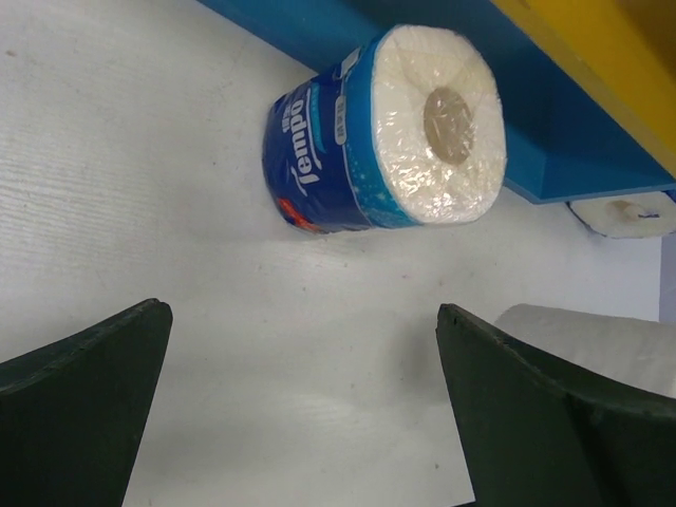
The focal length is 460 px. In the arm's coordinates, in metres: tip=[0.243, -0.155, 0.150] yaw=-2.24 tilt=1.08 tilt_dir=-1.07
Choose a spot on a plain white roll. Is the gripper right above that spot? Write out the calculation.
Plain white roll: at (656, 356)
Where the gripper would land: (166, 300)
Gap right in the image ≈ 0.187 m
Gap up in the image ≈ -0.025 m
Image right, in the arm's axes = (cos(yaw), sin(yaw)) = (cos(-2.24), sin(-2.24)) = (-0.620, -0.784)
Image up, in the arm's axes = (-sin(yaw), cos(yaw)) = (0.784, -0.620)
Move = gap right × image right + gap up × image up = 0.187 × (-0.620, -0.784) + (-0.025) × (0.784, -0.620) = (-0.136, -0.131) m
Target = tip + move = (0.243, -0.155) + (-0.136, -0.131) = (0.107, -0.286) m
Distance to move = √((-0.136)² + (-0.131)²) = 0.189 m
Lined up (within 0.02 m)? 0.189 ≥ 0.02, so no
